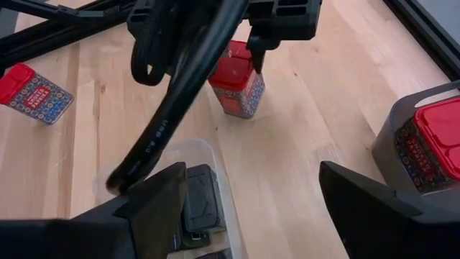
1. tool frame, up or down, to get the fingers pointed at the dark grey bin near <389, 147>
Go down.
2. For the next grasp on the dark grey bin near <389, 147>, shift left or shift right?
I'd say right.
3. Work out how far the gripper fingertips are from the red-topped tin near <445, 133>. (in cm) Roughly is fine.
The red-topped tin near <445, 133> is 18 cm away.
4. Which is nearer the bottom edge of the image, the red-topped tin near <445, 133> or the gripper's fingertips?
The gripper's fingertips are closer to the bottom edge than the red-topped tin near <445, 133>.
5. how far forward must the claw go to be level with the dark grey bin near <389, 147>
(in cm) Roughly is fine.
Something like 10 cm.
